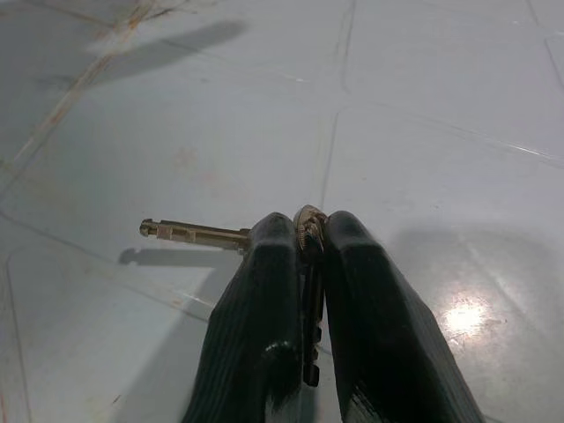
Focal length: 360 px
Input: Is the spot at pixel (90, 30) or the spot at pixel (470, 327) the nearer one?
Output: the spot at pixel (470, 327)
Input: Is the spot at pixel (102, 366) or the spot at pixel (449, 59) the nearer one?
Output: the spot at pixel (102, 366)
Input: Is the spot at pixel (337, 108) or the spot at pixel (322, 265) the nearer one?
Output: the spot at pixel (322, 265)
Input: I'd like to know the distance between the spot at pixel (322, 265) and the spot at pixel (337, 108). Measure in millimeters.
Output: 92 millimetres
